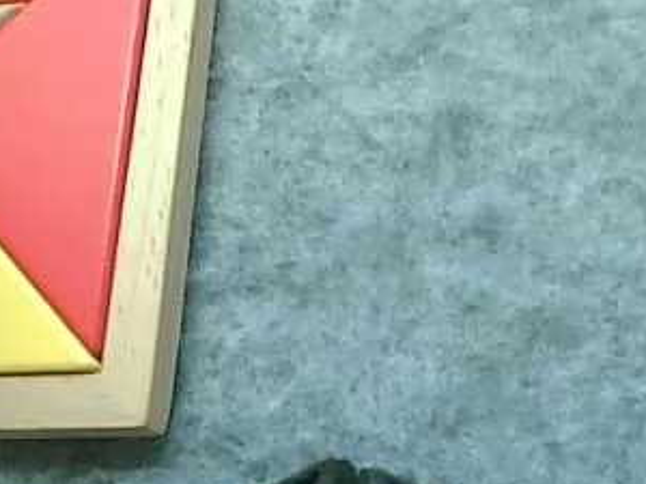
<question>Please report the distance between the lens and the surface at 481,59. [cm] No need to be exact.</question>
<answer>about 18 centimetres</answer>
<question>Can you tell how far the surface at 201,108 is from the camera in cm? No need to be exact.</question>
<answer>about 19 centimetres</answer>
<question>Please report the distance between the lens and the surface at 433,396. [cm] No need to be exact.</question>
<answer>about 16 centimetres</answer>
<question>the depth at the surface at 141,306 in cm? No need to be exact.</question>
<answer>about 17 centimetres</answer>
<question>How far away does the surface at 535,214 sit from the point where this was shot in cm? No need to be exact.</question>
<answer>about 16 centimetres</answer>
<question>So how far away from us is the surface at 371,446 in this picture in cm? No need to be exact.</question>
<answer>about 16 centimetres</answer>
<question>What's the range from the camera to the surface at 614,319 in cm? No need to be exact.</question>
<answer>about 15 centimetres</answer>
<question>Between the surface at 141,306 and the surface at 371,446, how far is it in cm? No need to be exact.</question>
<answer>about 5 centimetres</answer>
